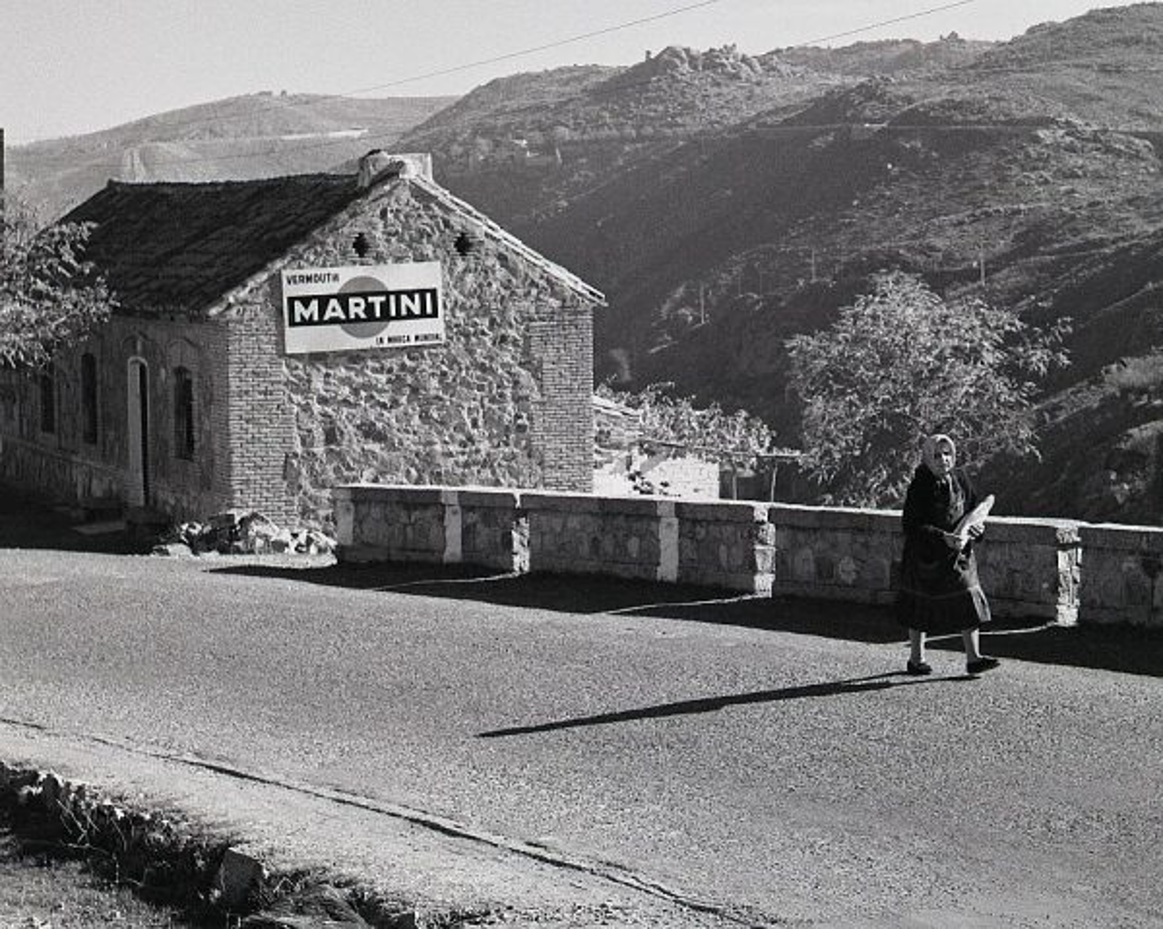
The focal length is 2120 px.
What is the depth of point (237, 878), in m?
9.805
